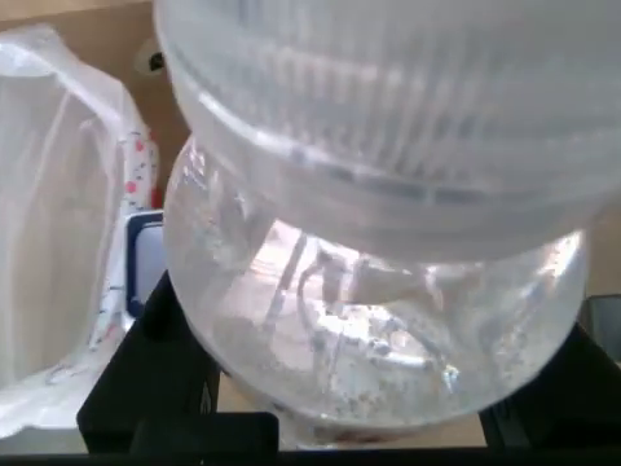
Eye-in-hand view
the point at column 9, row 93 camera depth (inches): 16.3
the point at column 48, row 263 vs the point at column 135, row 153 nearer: point at column 135, row 153
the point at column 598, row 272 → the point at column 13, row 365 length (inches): 21.7
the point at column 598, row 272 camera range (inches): 12.8
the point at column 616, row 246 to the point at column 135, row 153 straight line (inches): 16.3
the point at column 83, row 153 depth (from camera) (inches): 19.2
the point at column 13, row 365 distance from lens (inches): 17.1
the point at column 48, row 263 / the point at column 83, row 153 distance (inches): 5.3
